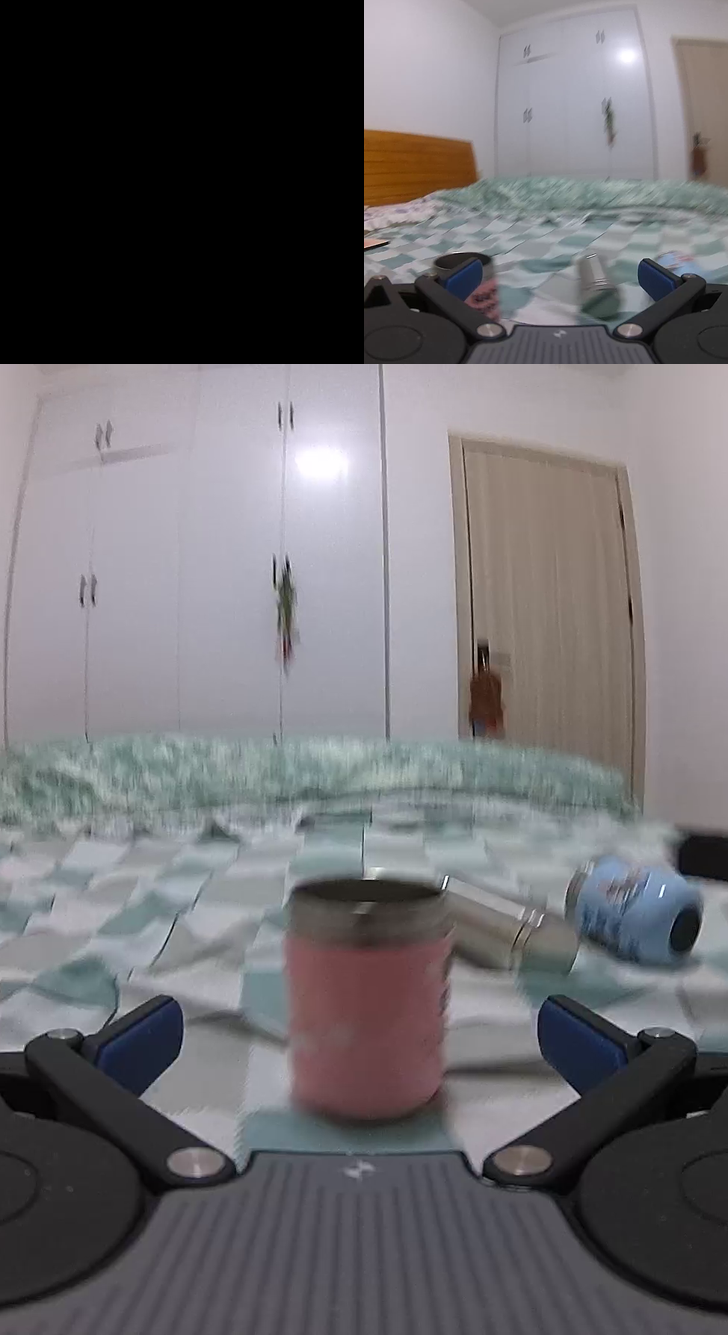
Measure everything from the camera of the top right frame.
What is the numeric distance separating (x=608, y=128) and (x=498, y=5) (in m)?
1.935

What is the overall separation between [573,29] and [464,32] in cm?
116.6

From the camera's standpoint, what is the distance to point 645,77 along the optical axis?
198.5cm

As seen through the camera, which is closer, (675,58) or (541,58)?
(675,58)

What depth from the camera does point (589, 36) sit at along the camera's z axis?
2190 mm

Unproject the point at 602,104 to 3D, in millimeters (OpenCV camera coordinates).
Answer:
(524, -754, 2171)

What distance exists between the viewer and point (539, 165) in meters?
2.445

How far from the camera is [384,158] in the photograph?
1.314m

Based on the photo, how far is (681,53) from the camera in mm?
1819

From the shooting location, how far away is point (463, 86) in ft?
7.086

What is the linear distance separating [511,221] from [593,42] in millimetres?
2117

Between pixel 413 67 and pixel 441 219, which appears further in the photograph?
pixel 413 67

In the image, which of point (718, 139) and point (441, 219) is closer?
point (441, 219)

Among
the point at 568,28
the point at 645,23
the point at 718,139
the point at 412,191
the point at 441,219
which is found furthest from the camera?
the point at 568,28

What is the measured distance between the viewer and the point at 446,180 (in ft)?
6.053

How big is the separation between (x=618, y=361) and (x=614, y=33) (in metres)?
2.685

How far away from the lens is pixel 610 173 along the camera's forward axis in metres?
2.151

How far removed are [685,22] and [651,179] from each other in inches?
69.46

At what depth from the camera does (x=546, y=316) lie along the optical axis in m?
0.303

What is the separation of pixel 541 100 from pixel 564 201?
159.3 centimetres

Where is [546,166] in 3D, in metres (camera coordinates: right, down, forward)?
(0.006, -0.155, 2.413)

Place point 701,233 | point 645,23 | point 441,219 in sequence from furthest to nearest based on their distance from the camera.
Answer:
point 645,23
point 441,219
point 701,233

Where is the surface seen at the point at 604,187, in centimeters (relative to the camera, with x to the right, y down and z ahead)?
(27.6, 2.4, 110.3)
